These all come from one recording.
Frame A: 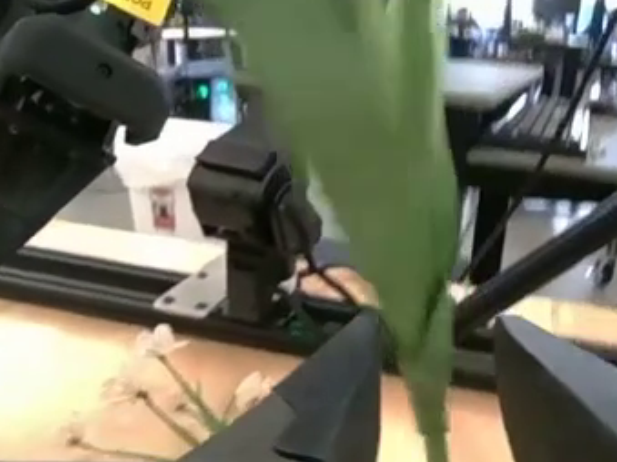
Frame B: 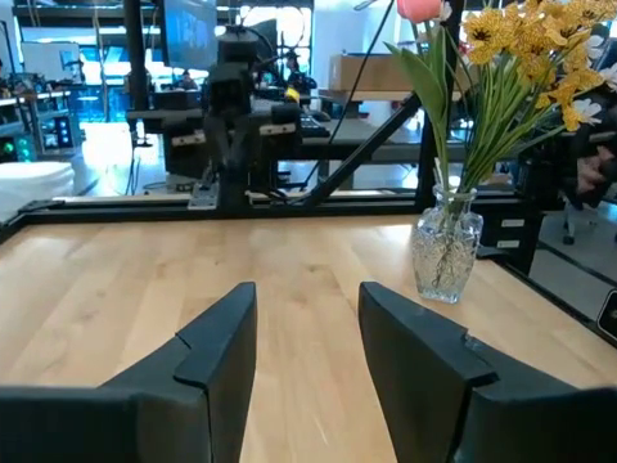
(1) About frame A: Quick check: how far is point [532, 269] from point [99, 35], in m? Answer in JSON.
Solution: {"answer_m": 0.289}
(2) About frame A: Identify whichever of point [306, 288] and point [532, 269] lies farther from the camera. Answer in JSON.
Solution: {"answer": "point [306, 288]"}
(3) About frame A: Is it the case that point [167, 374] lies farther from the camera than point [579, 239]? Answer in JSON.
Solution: {"answer": true}
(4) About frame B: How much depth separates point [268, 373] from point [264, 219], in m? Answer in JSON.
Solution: {"answer_m": 0.394}
